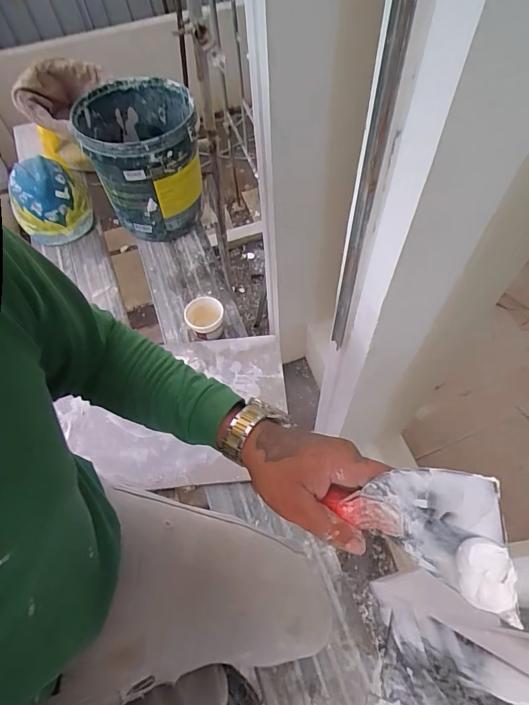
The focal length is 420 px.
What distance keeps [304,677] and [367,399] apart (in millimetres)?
787

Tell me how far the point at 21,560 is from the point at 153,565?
31.8cm

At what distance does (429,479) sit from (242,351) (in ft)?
2.707

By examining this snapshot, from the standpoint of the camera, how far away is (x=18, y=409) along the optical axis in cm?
27.9

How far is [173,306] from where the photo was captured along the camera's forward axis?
3.725 feet

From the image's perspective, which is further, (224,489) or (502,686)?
(224,489)

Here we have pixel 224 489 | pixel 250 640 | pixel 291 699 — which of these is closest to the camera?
pixel 250 640

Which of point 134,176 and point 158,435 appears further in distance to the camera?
point 134,176

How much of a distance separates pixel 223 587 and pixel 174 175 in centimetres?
94.7

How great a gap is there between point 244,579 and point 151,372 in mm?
345

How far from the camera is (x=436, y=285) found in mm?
1064

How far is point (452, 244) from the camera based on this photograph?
37.50 inches

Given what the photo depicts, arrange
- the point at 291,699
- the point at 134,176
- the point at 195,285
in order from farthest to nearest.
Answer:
the point at 195,285 > the point at 134,176 > the point at 291,699

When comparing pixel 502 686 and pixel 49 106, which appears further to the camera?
pixel 49 106

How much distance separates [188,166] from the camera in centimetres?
110.4

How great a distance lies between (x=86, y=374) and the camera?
448 mm

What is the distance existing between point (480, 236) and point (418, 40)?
48.4 centimetres

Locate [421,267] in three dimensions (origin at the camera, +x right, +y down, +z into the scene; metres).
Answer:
(0.382, -0.206, 1.029)

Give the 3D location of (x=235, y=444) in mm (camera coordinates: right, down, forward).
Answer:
(-25, 81, 375)

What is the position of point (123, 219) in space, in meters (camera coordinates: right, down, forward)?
(-0.408, -0.383, 1.225)

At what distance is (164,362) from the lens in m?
0.442

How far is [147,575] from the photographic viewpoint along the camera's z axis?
1.788 feet

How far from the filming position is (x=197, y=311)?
105.2 centimetres
